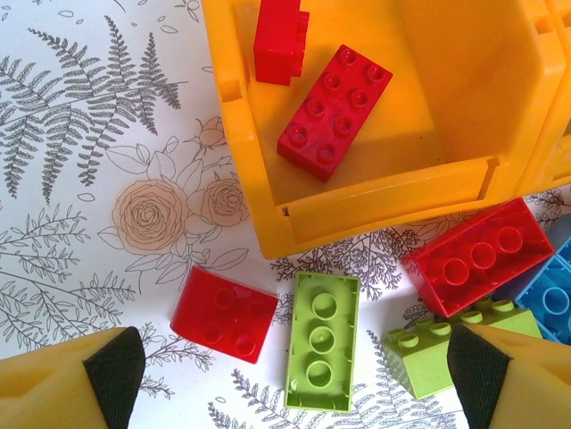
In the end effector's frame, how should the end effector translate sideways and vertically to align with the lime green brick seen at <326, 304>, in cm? 1.7 cm right and 4.4 cm down
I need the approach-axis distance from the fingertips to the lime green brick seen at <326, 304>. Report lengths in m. approx. 0.067 m
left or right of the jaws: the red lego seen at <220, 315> left
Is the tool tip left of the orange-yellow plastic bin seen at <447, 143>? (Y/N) Y
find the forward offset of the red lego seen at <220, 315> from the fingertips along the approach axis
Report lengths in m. approx. 0.054 m
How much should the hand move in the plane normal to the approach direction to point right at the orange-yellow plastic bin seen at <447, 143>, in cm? 8.4 cm right and 2.5 cm up
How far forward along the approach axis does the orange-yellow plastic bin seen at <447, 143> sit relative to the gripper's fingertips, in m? approx. 0.117 m
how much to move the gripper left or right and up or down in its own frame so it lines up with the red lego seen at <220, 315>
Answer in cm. 3.3 cm left and 3.9 cm down
